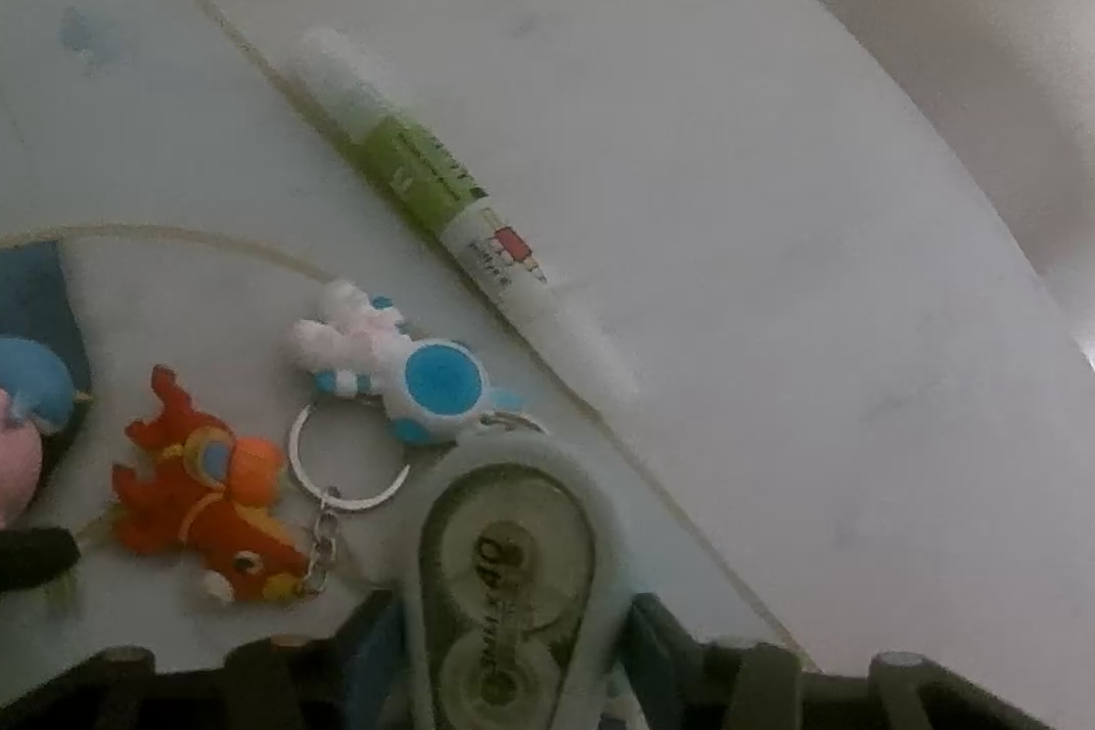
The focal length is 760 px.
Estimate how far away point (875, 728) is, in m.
0.078
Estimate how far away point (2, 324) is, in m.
0.158
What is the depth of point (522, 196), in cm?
22.8
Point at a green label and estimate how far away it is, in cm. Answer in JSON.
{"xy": [404, 156], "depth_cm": 20.0}
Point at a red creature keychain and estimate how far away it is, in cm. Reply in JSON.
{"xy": [211, 493], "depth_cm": 15.2}
